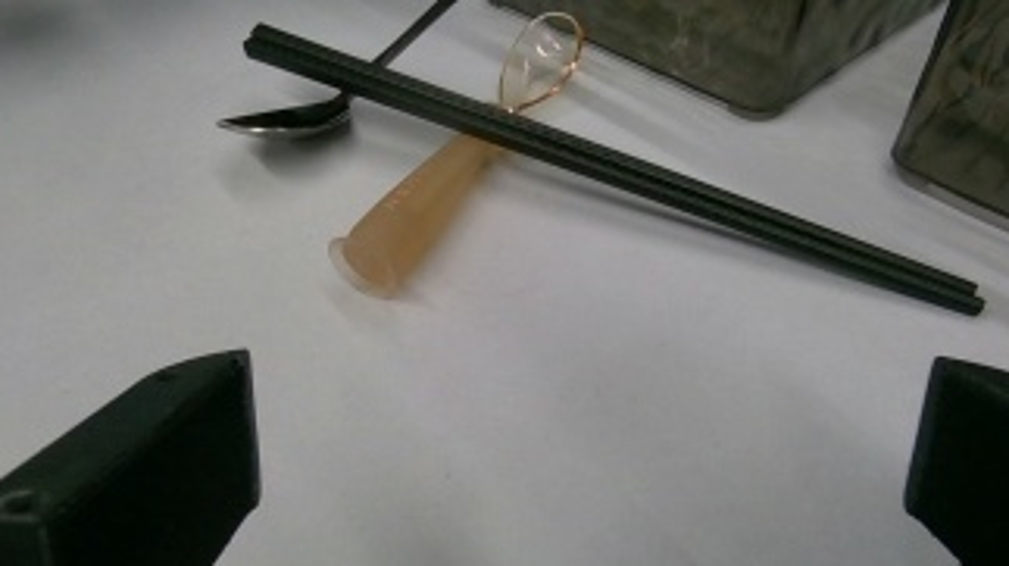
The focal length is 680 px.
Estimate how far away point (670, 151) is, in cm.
21.3
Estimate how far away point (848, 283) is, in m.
0.171
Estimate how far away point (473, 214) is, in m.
0.204
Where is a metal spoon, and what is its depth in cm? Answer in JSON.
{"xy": [298, 123], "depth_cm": 22.9}
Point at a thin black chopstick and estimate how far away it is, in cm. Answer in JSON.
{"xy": [276, 48], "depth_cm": 23.0}
